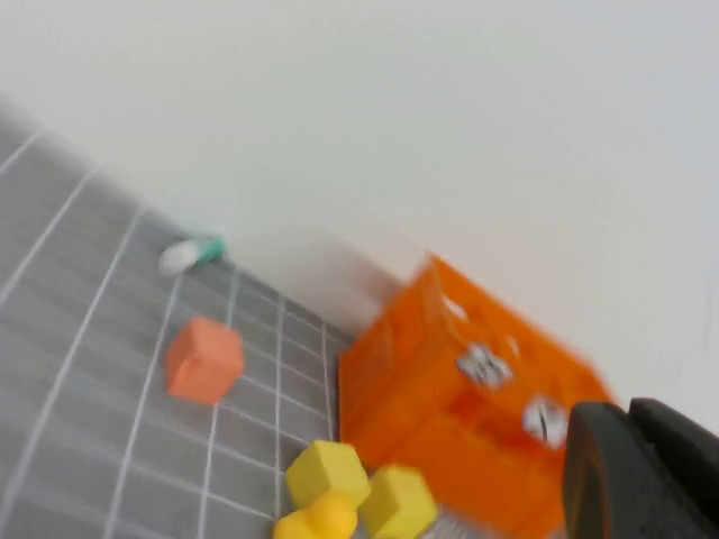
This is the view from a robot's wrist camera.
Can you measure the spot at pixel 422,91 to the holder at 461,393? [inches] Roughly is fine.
10 inches

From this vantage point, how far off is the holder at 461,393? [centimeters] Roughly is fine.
51 centimeters

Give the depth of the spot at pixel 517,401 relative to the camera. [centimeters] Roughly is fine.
53 centimeters

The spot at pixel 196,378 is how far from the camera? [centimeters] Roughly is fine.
46 centimeters

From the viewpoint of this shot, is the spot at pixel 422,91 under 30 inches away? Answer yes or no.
Yes

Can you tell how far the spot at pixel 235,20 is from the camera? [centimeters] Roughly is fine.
55 centimeters

